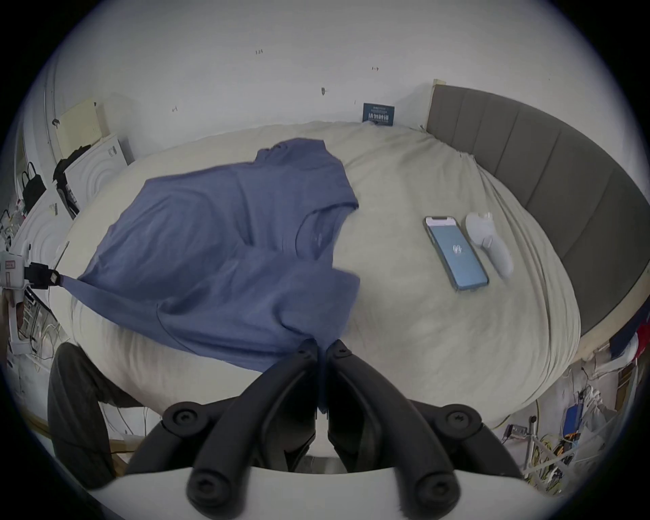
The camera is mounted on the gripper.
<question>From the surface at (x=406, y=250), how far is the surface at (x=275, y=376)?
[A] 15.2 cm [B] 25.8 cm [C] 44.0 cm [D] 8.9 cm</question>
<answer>B</answer>
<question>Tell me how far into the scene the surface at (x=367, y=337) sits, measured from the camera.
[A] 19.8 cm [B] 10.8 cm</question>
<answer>A</answer>
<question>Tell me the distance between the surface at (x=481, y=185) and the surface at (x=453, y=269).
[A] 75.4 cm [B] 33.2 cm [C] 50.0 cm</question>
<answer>B</answer>
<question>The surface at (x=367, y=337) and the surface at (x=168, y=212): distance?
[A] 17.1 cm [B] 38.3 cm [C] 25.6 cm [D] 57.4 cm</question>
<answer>B</answer>
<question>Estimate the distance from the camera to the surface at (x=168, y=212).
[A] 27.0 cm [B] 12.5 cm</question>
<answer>A</answer>
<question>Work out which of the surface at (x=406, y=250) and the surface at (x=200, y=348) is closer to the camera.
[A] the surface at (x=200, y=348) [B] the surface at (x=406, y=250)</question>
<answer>A</answer>
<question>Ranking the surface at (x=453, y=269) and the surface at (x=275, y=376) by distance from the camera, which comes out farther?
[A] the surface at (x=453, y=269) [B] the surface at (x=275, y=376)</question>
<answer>A</answer>
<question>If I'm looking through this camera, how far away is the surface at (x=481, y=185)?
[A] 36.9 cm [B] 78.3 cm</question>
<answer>A</answer>
